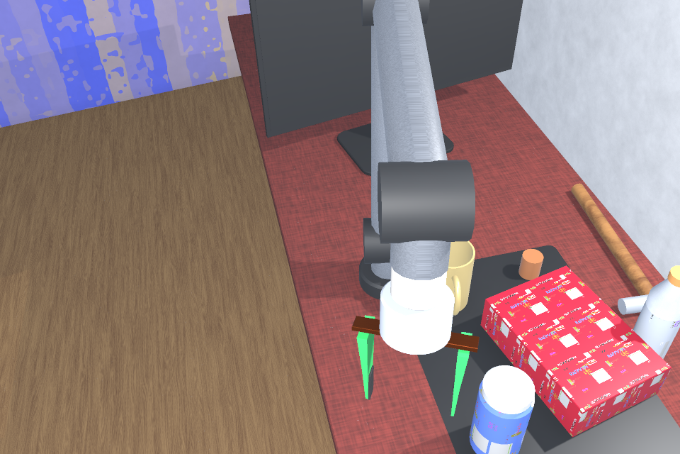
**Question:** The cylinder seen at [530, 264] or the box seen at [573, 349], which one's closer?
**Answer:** The box is closest.

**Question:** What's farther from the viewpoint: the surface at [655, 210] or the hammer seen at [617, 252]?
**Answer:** The surface at [655, 210], I'd say.

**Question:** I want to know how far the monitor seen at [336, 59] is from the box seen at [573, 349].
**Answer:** Best guess: 668 mm.

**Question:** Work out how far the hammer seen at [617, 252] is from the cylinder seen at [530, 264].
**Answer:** They're about 170 mm apart.

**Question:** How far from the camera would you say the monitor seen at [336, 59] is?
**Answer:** About 1227 mm from the camera.

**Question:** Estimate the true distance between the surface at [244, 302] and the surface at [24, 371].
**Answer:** ~683 mm

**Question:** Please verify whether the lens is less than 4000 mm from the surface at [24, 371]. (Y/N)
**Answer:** Y

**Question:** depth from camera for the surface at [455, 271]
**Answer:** Somewhere near 1005 mm.

